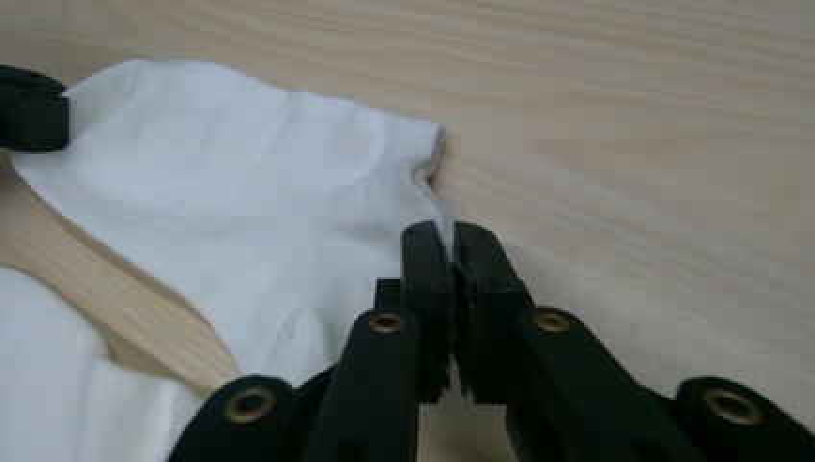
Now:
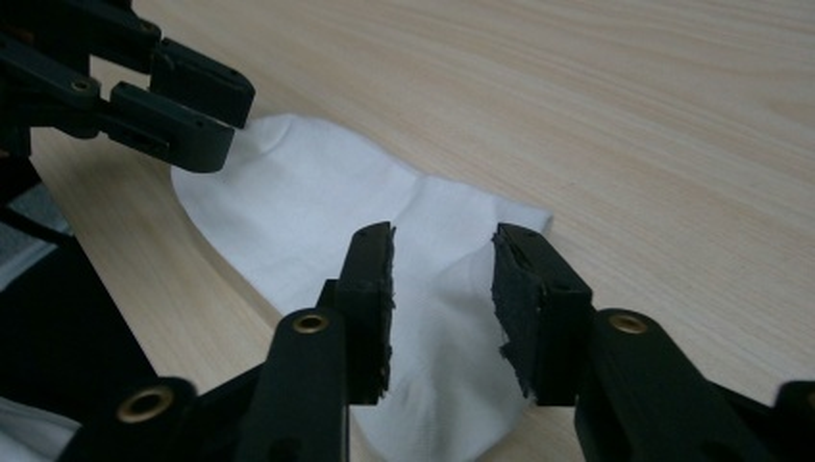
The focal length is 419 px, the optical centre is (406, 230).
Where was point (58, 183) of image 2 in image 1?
out of view
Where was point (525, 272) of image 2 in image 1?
on the gripper
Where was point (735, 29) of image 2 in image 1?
[509, 40]
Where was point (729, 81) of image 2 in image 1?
[503, 119]
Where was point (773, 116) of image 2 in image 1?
[553, 167]
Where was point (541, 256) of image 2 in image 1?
on the gripper
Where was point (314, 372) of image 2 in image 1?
on the gripper
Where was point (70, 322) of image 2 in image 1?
out of view
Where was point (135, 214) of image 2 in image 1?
out of view
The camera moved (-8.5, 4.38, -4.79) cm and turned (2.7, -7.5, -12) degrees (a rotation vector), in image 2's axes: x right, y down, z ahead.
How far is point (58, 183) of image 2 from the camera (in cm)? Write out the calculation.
In image 1: out of view, so can't triangulate
Depth: about 23.6 cm
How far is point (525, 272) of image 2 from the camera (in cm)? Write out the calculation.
In image 1: it moves with the camera, so can't triangulate
Depth: about 8.0 cm
